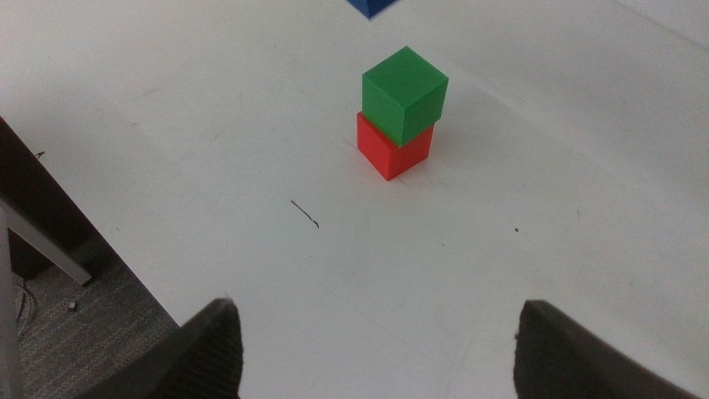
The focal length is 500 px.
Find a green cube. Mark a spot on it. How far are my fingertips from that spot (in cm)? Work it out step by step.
Where the fingertips would meet: pixel (382, 332), depth ≈ 11.9 cm
Green cube: pixel (404, 84), depth ≈ 39.9 cm
Ahead = object depth - fingertip depth = 39.9 - 11.9 = 28.0 cm
Right of the fingertips ≈ 3.3 cm
Down from the fingertips ≈ -12.2 cm
Straight-line distance = √(ahead² + right² + down²) = √(28.0² + 3.3² + (-12.2)²) = 30.7 cm
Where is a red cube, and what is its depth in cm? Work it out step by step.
Pixel: (392, 159)
Edge pixels: (357, 143), (427, 156)
Apparent span = √((427 - 357)² + (156 - 143)²) = 71 px
Real span ≈ 6.8 cm
Distance = focal length · real span / apparent span = 500 · 6.8 / 71 = 47.9 cm
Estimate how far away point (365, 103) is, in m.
0.433
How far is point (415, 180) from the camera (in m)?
0.475
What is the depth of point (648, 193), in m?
0.466
